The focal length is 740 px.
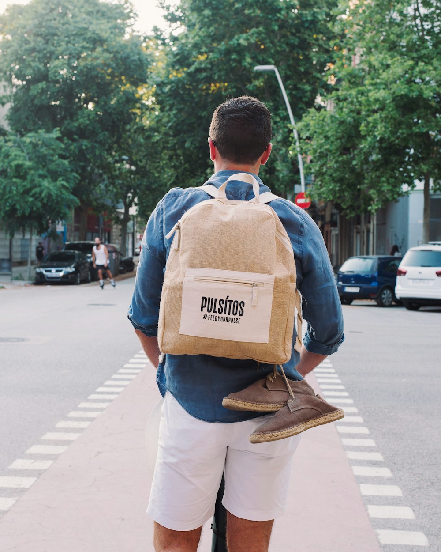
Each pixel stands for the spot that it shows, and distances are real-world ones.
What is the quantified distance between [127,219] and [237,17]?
80.7 ft

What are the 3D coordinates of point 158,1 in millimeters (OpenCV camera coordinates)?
(-2721, -12121, 32844)

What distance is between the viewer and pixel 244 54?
3089cm

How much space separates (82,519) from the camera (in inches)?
153

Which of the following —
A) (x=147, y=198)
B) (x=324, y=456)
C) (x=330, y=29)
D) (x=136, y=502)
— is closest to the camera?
(x=136, y=502)

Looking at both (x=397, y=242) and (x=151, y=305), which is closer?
(x=151, y=305)

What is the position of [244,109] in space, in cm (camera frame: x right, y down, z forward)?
(7, -50, 225)

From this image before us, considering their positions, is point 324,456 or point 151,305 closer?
point 151,305

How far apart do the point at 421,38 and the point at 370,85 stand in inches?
98.7

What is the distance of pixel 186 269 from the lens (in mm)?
2010

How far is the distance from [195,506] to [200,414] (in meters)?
0.28

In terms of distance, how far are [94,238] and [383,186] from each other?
44.7 metres

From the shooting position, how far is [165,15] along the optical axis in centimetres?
3297

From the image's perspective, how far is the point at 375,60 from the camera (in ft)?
75.4

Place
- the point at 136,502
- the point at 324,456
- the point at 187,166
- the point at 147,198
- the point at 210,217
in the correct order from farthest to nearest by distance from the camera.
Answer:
the point at 147,198, the point at 187,166, the point at 324,456, the point at 136,502, the point at 210,217

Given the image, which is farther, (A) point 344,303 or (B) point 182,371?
(A) point 344,303

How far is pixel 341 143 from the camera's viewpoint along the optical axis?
2455 centimetres

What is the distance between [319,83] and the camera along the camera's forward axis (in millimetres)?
33062

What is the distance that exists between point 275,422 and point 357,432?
4.05 meters

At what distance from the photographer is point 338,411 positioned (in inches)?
87.2

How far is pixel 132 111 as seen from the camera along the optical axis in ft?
125

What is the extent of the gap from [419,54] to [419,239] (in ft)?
27.7

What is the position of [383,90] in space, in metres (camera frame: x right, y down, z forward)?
(4.87, -5.53, 22.16)
